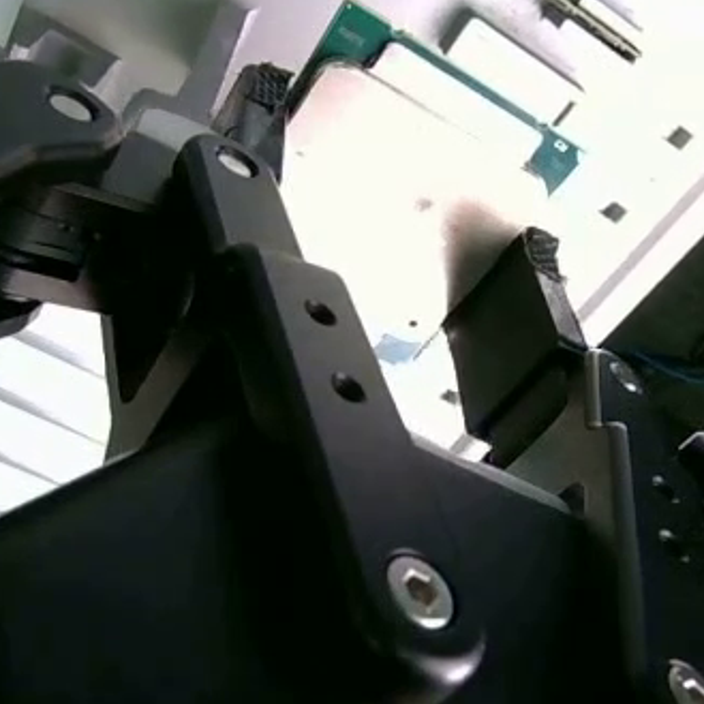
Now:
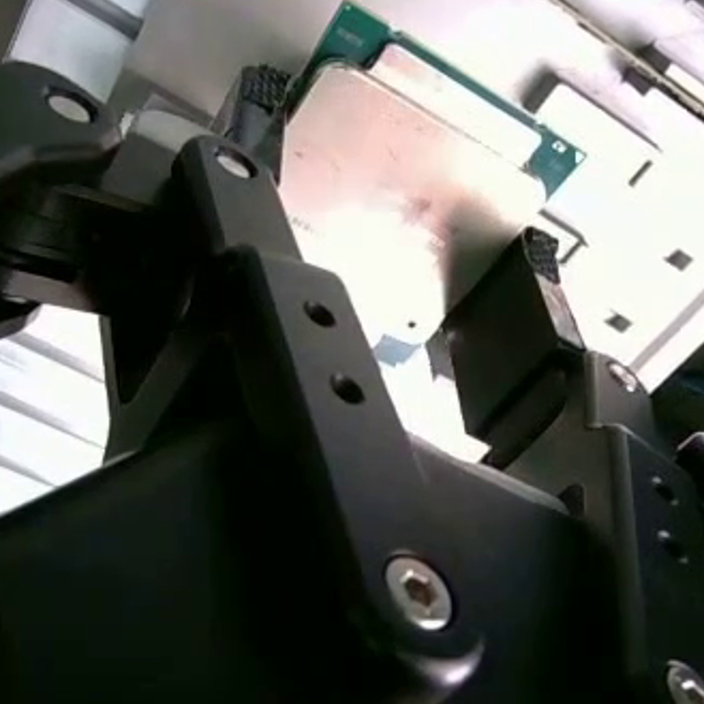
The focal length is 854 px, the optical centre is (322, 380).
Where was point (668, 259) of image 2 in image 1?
[603, 212]
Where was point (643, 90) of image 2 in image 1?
[558, 24]
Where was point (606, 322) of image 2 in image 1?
hidden
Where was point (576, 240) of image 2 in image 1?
hidden
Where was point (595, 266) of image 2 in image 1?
hidden
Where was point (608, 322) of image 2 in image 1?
hidden
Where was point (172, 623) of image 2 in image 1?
on the gripper
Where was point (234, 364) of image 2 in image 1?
on the gripper
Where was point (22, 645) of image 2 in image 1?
on the gripper
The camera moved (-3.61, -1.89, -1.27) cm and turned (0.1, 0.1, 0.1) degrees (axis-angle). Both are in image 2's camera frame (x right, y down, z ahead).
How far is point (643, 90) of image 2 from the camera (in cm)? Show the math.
Same point in image 1: (558, 24)
Lens distortion: small
With the camera's turn undone = (558, 24) rotated by (-0.1, -0.1, -0.1) degrees = (556, 26)
Disparity in x = 556 − 643 = -87 px
Pixels from centre = 556 − 322 = 234 px
Depth = (focal length × move right − pixels from centre × move ahead) / disparity = (854 × (-3.61) − 234 × (-1.27)) / (-87) = (-3082.94 − (-297.18)) / (-87) = -2785.76 / (-87) = 32.0 cm
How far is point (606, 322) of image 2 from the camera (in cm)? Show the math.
Same point in image 1: hidden, so can't triangulate
Depth ≈ 41.1 cm
